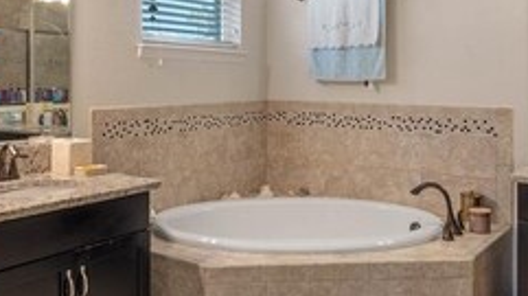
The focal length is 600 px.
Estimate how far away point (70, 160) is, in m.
2.604
